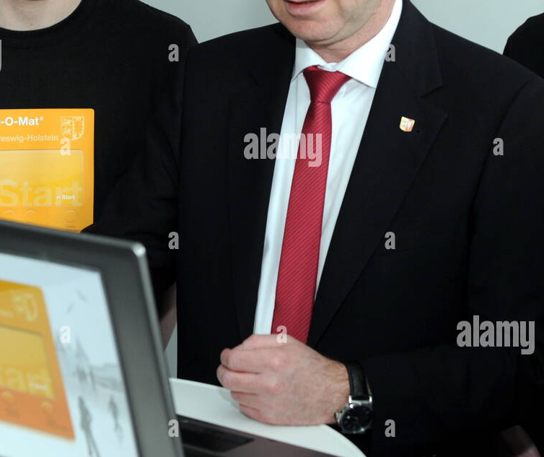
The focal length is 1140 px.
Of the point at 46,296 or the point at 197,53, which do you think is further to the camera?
the point at 197,53

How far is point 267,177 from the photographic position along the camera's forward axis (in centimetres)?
202

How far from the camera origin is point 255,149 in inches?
81.1

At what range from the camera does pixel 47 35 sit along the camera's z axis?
2429mm

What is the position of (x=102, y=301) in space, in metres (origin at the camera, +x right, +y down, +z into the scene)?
(-0.18, 0.08, 1.19)

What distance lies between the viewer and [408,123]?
1.96m

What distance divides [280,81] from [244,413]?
67cm

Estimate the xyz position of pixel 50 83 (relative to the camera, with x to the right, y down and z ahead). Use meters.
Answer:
(-0.47, -0.31, 2.41)

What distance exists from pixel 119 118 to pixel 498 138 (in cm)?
87

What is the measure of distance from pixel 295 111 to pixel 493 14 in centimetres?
124

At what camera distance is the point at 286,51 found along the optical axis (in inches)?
84.3

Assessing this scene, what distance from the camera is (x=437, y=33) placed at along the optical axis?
208 cm

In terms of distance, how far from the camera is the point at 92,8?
2.49m

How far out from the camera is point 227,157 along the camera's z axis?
6.82 feet

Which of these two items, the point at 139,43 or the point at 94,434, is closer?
the point at 94,434

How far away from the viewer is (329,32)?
1.97 metres

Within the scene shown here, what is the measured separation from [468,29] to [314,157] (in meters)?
1.33

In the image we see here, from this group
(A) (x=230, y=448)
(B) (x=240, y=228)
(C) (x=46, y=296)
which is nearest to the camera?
(C) (x=46, y=296)

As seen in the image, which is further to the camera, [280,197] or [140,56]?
[140,56]

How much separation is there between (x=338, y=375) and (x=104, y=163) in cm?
87

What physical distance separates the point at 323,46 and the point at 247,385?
2.19ft

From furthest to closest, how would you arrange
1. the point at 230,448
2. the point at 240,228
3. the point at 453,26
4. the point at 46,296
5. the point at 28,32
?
the point at 453,26, the point at 28,32, the point at 240,228, the point at 230,448, the point at 46,296

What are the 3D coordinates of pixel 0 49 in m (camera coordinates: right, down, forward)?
(-0.58, -0.38, 2.43)
